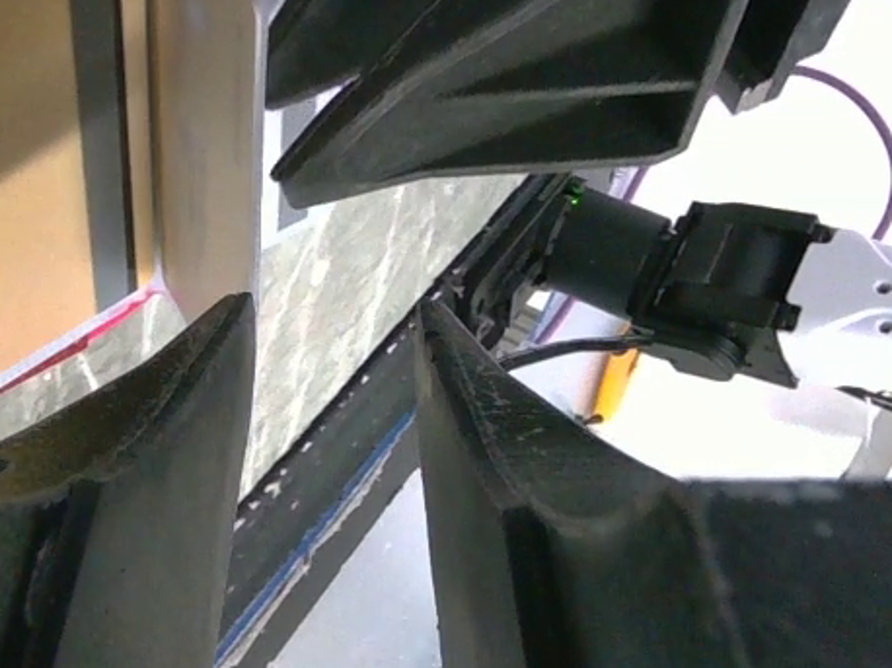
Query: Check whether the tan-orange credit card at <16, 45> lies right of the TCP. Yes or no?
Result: No
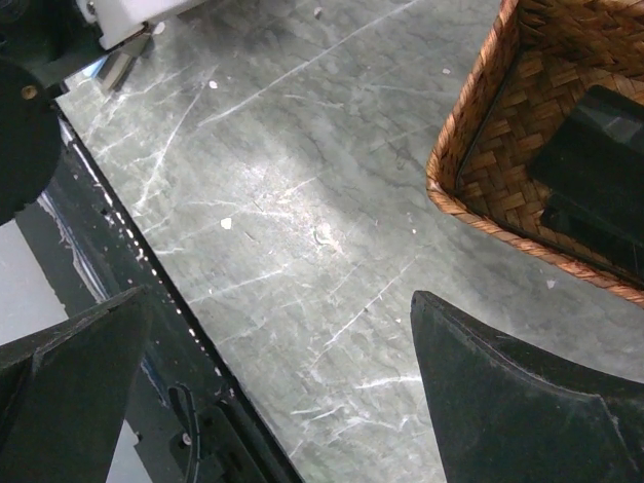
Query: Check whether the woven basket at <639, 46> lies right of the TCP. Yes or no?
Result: Yes
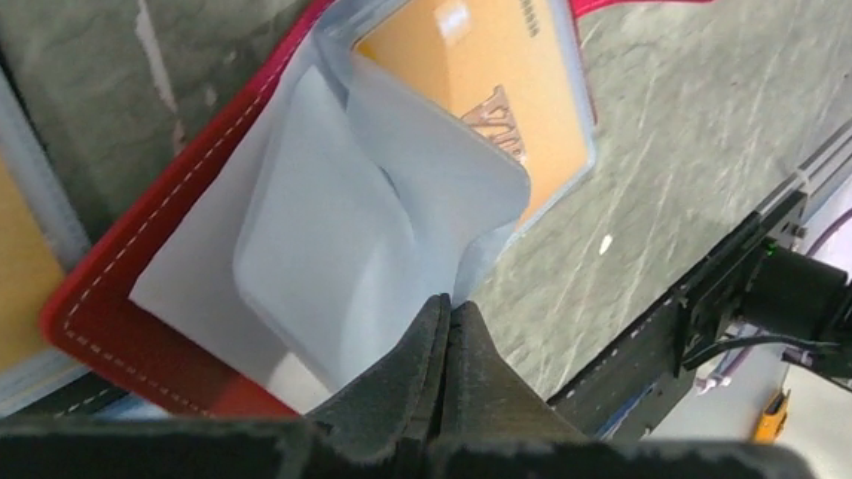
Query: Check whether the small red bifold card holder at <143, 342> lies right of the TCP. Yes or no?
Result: No
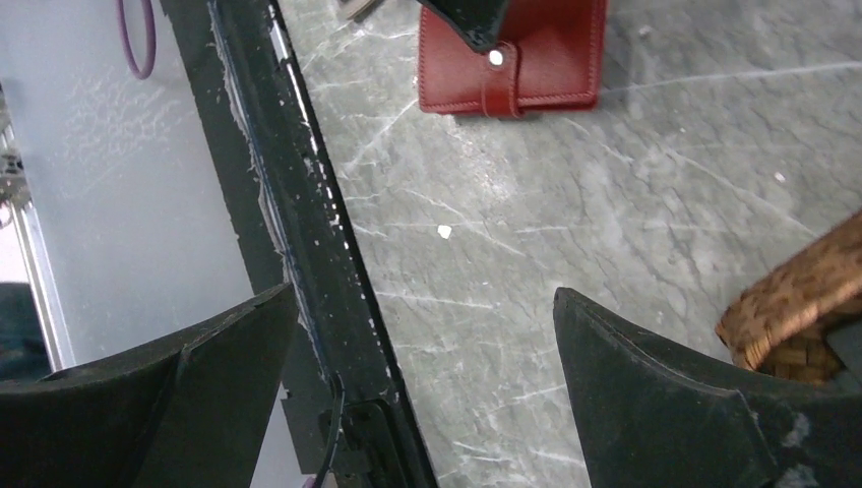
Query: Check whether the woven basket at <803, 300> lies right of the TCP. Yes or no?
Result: Yes
